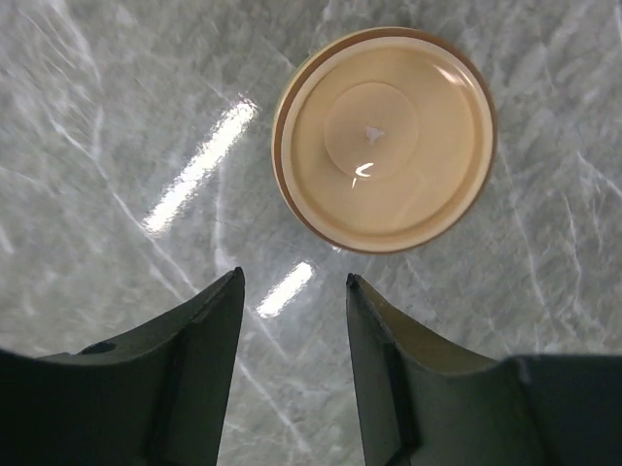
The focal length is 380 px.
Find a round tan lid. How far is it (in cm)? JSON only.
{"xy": [383, 138], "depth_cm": 18.7}
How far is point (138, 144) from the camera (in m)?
0.213
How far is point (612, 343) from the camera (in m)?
0.265
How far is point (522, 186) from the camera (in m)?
0.227
